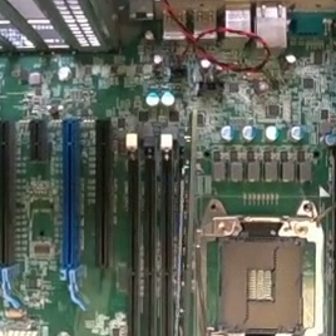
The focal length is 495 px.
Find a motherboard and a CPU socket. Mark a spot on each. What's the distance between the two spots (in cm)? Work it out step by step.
Motherboard: pixel (44, 212), depth ≈ 31.1 cm
CPU socket: pixel (261, 280), depth ≈ 30.1 cm
Difference in the image plane ≈ 14.0 cm
Depth difference = 31.1 - 30.1 = 1.0 cm
Straight-line distance = sqrt(difference in the image plane^2 + depth difference^2) = sqrt(14.0^2 + 1.0^2) = 14.0 cm
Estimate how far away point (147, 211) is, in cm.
30.4
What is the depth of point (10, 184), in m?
0.304
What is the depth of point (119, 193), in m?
0.307
